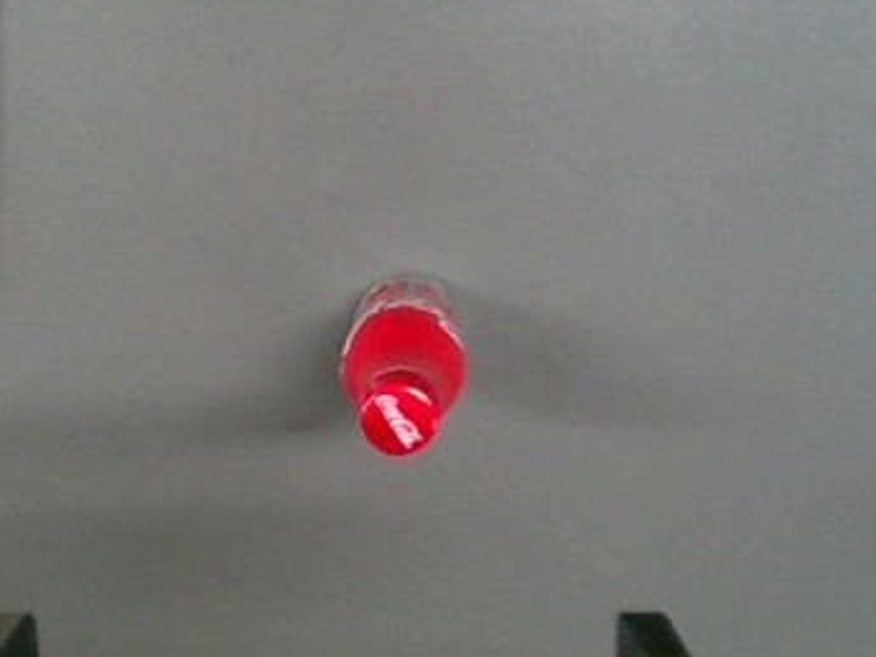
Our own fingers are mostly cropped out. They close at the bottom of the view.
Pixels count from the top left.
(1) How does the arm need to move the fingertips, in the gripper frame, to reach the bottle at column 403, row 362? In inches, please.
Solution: 0.7 inches to the right, then 0.1 inches up, then 8.1 inches forward
